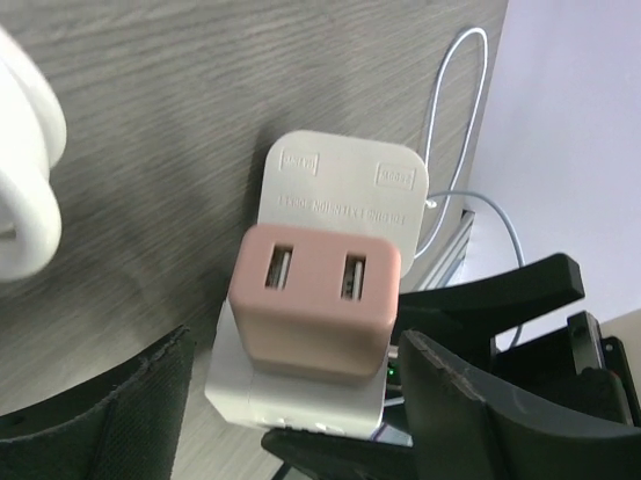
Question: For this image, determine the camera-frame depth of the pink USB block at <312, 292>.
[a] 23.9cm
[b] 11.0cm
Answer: b

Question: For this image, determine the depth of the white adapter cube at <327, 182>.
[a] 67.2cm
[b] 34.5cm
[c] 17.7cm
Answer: c

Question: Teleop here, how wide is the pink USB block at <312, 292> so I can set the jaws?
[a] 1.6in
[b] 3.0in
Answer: a

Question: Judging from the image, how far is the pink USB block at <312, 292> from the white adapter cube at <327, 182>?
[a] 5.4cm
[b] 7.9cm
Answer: b

